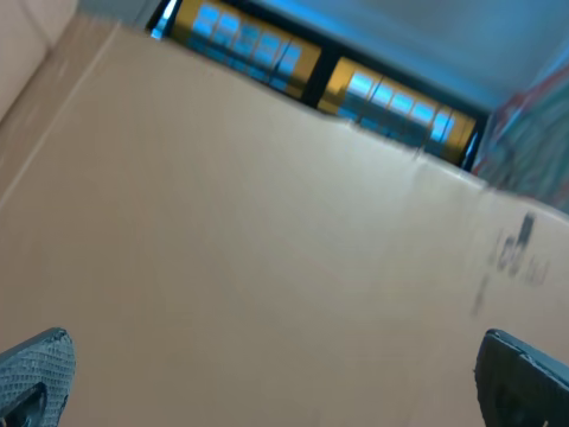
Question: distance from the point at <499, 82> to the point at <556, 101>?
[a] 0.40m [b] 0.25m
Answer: [b] 0.25m

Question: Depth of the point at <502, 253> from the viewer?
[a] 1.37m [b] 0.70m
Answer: [b] 0.70m

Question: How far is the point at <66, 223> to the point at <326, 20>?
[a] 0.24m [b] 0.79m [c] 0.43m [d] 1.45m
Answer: [d] 1.45m

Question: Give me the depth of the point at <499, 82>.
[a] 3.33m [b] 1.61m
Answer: [b] 1.61m

